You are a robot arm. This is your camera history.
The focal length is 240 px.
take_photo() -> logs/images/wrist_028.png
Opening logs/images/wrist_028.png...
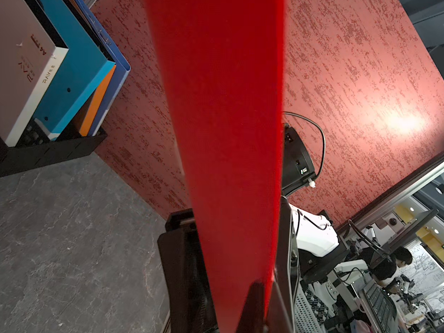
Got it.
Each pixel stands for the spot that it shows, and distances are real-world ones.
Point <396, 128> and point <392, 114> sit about 4.6 centimeters from each other.
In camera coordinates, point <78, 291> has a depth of 54.4 centimeters.
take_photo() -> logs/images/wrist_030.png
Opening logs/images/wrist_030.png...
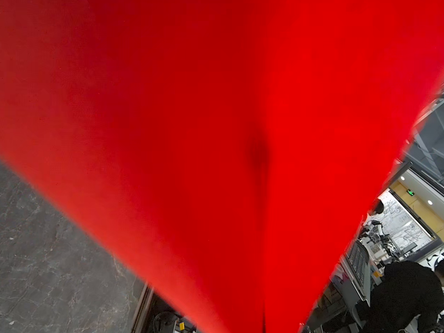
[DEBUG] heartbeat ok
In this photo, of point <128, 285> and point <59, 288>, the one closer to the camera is point <59, 288>.
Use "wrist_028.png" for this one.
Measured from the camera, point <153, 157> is 84.3 centimeters away.
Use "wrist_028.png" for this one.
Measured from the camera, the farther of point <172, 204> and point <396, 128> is point <172, 204>.
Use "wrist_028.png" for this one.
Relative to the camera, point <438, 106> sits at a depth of 62.2 centimeters.
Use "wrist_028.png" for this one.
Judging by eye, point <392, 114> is 65.6 centimeters from the camera.
